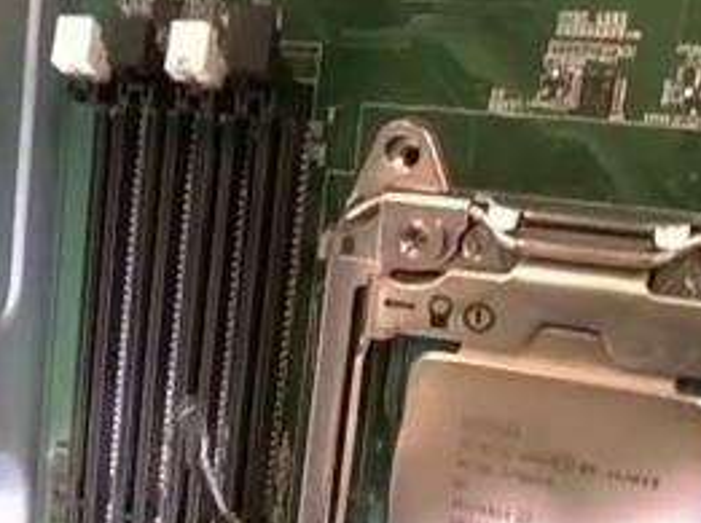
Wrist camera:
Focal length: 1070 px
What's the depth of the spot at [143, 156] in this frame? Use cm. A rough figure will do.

The range from the camera to the spot at [143, 156] is 18cm.

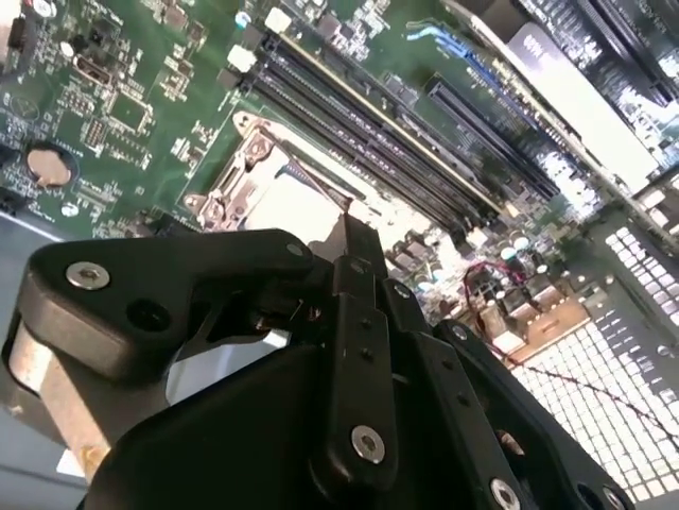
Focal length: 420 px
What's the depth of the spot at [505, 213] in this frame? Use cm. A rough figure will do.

The range from the camera to the spot at [505, 213] is 21cm.

